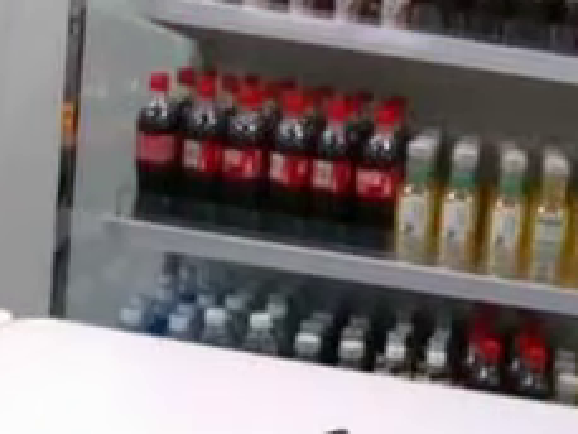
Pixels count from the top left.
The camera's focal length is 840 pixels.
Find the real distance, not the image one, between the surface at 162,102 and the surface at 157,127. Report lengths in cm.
Somewhere around 4.2 cm.
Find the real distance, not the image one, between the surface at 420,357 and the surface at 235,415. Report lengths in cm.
Somewhere around 90.8 cm.
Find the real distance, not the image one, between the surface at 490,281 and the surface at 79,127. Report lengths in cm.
Somewhere around 69.4 cm.
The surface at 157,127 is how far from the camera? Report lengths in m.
Around 1.419 m.
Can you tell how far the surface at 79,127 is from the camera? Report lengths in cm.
Maybe 142.1 cm.
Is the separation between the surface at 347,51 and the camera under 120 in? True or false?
True.
